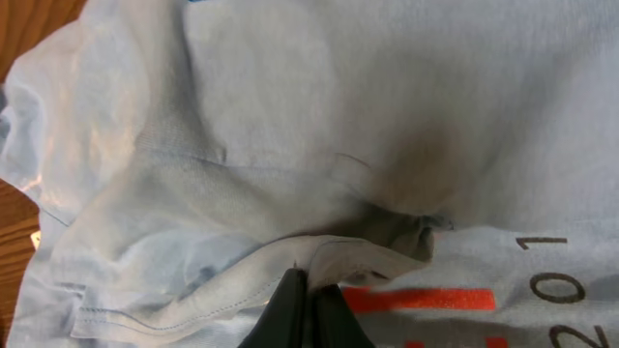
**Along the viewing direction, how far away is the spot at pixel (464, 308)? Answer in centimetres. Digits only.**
11.0

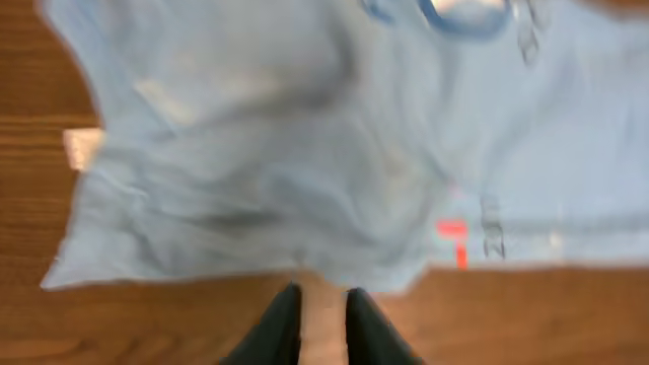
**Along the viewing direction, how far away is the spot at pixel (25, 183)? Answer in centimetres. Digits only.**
21.8

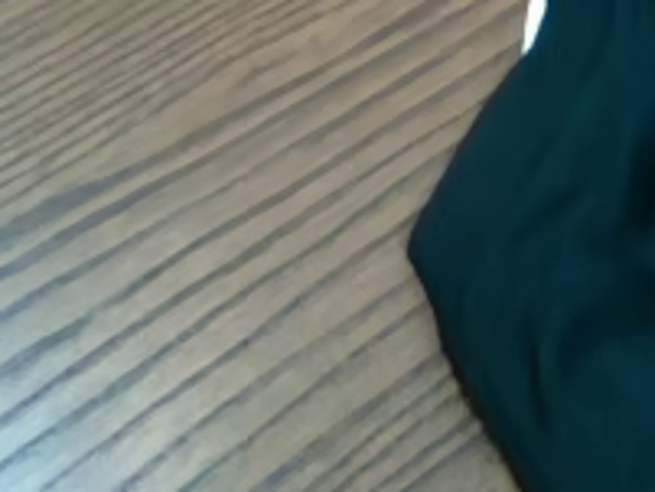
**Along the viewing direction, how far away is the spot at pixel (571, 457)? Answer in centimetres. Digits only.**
26.0

